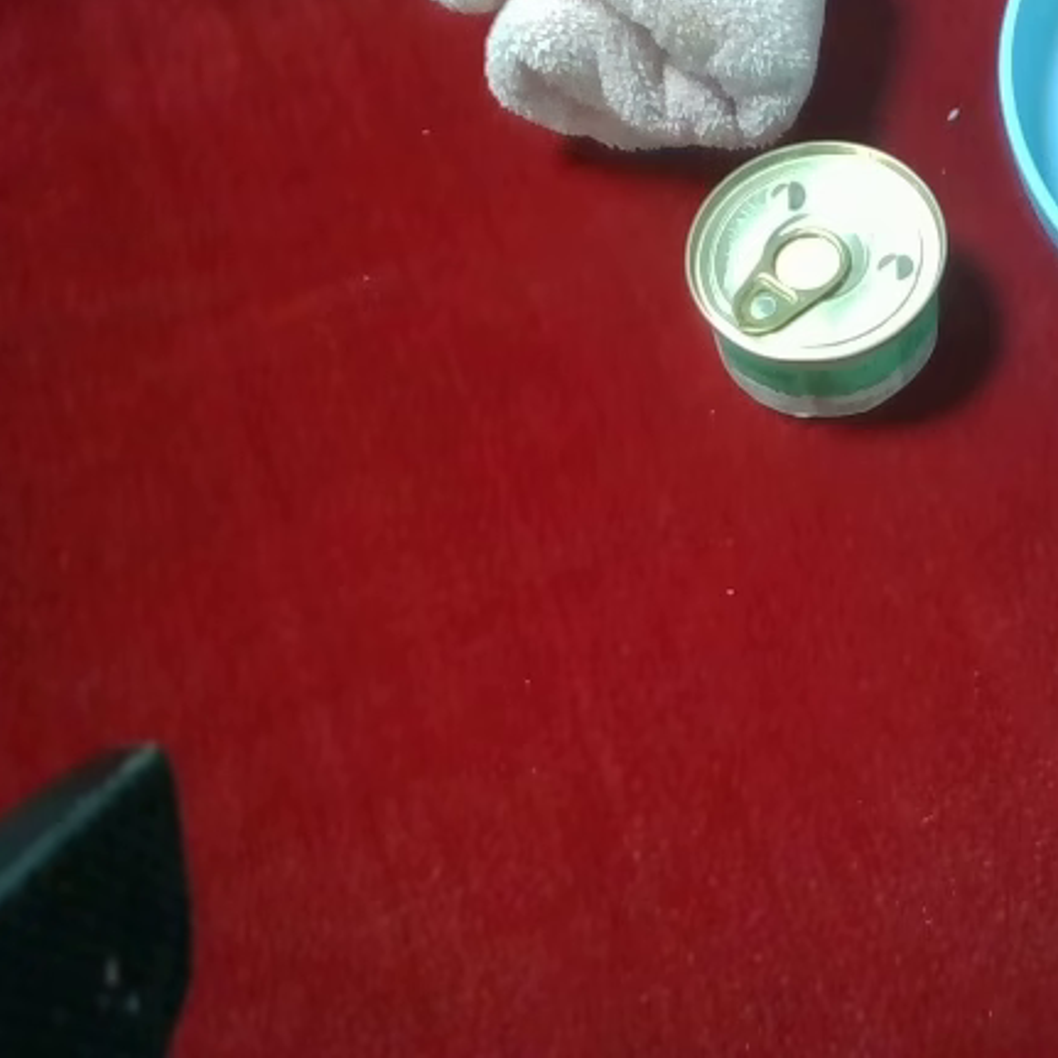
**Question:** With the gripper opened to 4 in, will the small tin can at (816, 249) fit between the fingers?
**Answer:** Yes.

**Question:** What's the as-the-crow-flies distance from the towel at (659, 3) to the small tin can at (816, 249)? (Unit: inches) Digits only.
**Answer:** 2.9

